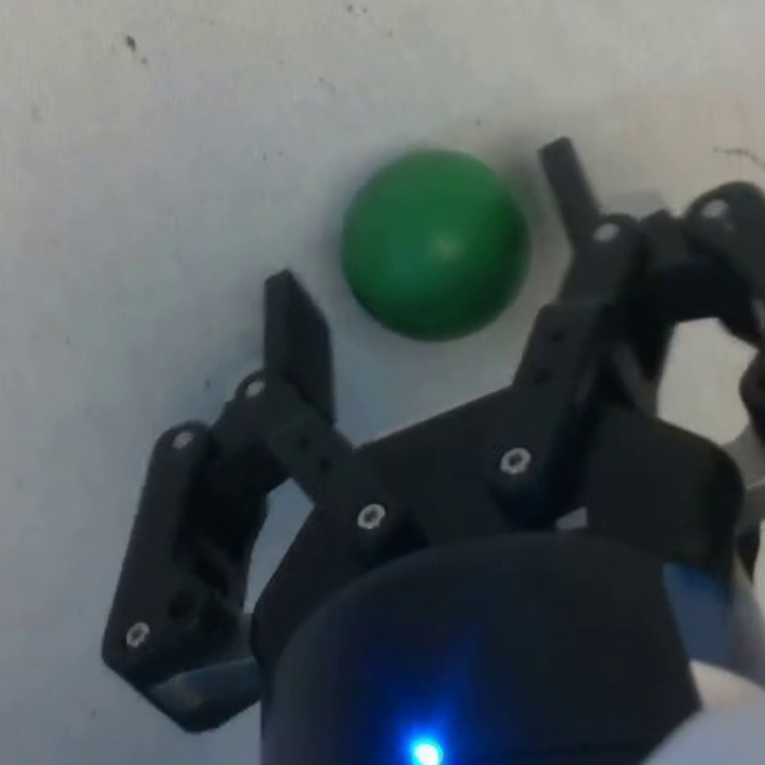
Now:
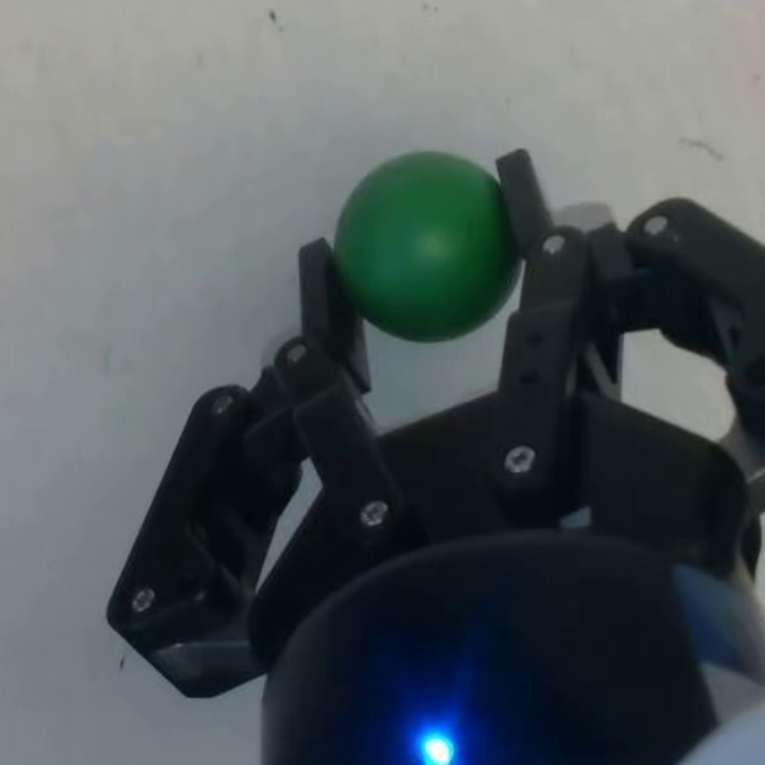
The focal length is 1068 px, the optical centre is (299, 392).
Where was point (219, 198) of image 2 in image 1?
[91, 294]
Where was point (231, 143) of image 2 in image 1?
[97, 221]
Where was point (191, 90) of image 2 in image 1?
[27, 157]
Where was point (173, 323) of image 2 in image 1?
[55, 456]
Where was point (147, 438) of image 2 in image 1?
[43, 594]
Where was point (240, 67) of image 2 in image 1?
[93, 119]
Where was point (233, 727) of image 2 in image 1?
out of view
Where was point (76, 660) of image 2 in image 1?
out of view
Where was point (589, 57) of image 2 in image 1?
[583, 51]
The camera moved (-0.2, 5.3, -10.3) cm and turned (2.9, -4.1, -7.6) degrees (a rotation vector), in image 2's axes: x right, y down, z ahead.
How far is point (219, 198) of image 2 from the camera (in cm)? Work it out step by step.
Match in image 1: (91, 294)
Lens distortion: small
Without the rotation = (91, 294) rotated by (-2.9, 4.1, 7.6) degrees = (181, 328)
Shift in y = 328 − 198 = 130 px
Pixels from centre = 328 − 392 = -64 px
Depth = (focal length × move down − pixels from centre × move ahead) / shift = (1068 × 5.3 − (-64) × (-10.3)) / 130 = (5660.4 − 659.2) / 130 = 5001.2 / 130 = 38.5 cm
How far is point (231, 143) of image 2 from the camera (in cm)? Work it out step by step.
Match in image 1: (97, 221)
Lens distortion: small
Without the rotation = (97, 221) rotated by (-2.9, 4.1, 7.6) degrees = (197, 258)
Shift in y = 258 − 143 = 115 px
Pixels from centre = 258 − 392 = -134 px
Depth = (focal length × move down − pixels from centre × move ahead) / shift = (1068 × 5.3 − (-134) × (-10.3)) / 115 = (5660.4 − 1380.2) / 115 = 4280.2 / 115 = 37.2 cm
